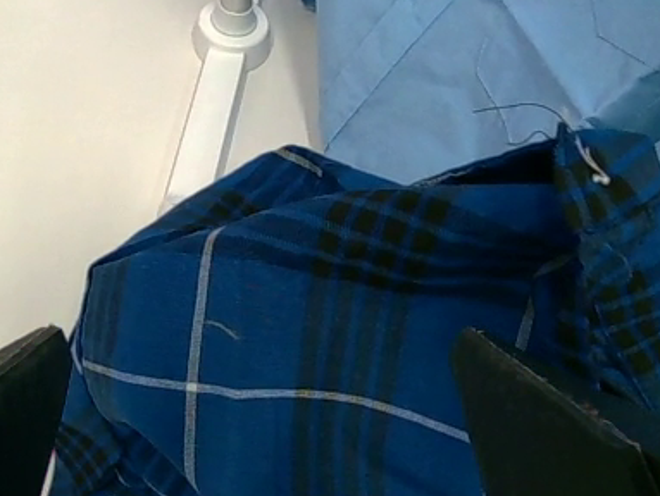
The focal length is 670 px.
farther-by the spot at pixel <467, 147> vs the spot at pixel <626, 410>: 0.29 m
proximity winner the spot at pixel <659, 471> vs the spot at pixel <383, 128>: the spot at pixel <659, 471>
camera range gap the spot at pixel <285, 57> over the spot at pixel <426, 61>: 0.13 m
